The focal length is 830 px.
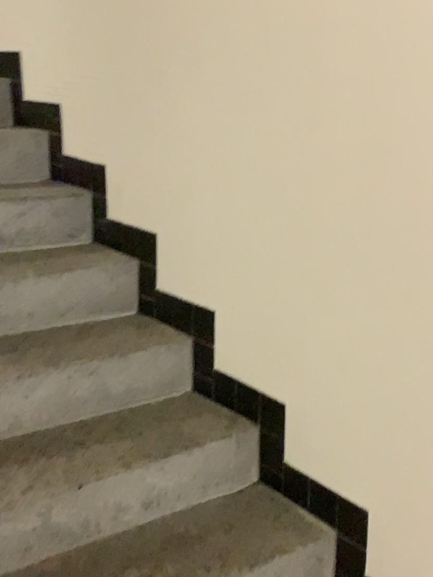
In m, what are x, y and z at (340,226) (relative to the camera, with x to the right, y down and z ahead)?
(0.27, -0.13, 1.78)

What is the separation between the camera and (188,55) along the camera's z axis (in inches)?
84.8

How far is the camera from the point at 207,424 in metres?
2.14

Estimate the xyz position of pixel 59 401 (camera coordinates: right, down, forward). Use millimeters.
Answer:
(-392, 284, 2095)

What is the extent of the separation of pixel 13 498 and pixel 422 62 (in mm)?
1207

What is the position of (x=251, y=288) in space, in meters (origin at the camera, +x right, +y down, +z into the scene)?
(0.09, 0.00, 2.06)

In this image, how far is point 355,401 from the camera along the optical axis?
1805mm

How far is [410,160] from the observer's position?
1.59m

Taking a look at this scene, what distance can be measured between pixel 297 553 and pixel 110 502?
44cm

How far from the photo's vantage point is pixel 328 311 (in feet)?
6.04

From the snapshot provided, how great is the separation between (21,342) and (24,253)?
334 millimetres

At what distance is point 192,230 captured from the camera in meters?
2.24

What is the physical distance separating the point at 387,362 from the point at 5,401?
3.03 ft

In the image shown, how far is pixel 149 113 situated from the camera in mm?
2350

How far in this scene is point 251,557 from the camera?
182 centimetres

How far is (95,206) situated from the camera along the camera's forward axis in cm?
270

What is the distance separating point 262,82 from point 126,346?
31.0 inches
